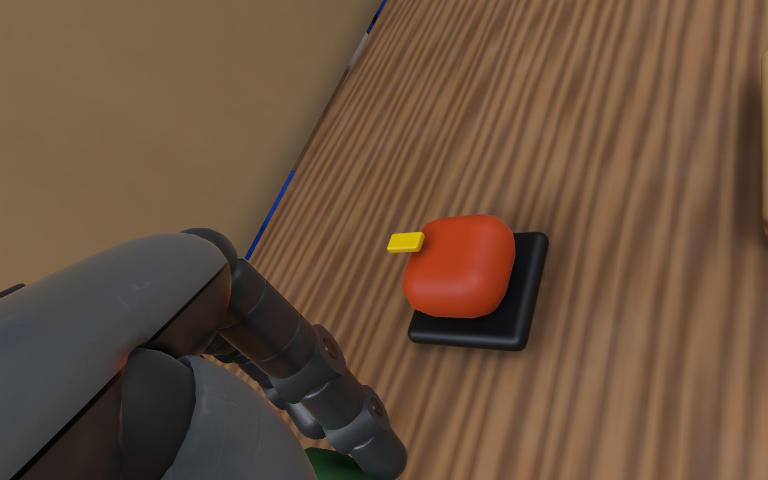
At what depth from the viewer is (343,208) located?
0.56 meters

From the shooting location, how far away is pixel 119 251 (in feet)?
0.34

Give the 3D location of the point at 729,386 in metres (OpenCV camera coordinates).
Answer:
(0.175, 0.074, 0.274)

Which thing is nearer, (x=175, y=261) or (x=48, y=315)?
(x=48, y=315)

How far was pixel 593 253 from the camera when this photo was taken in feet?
1.19

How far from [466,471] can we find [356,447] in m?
0.18

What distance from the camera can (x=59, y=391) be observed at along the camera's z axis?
0.213 feet

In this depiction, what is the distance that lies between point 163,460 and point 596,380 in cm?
28.5

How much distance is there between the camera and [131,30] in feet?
1.70

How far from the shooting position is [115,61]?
0.51 metres

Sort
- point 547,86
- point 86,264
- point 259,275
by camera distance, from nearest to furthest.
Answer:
point 86,264 < point 259,275 < point 547,86

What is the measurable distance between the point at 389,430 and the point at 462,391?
198 mm

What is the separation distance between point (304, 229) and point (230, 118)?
0.505 ft

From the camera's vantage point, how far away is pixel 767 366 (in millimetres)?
270

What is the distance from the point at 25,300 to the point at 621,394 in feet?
0.98

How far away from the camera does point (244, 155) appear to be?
61.5 cm

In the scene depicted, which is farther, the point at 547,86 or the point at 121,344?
the point at 547,86

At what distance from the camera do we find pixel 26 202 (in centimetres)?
44.2

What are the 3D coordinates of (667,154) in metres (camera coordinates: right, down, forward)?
(0.198, -0.060, 0.377)

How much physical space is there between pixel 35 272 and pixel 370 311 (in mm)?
277

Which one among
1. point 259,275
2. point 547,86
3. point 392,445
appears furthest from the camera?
point 547,86

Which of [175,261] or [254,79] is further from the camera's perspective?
[254,79]

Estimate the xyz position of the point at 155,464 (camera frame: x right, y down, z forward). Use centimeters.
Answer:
(-3.2, 3.2, 7.6)
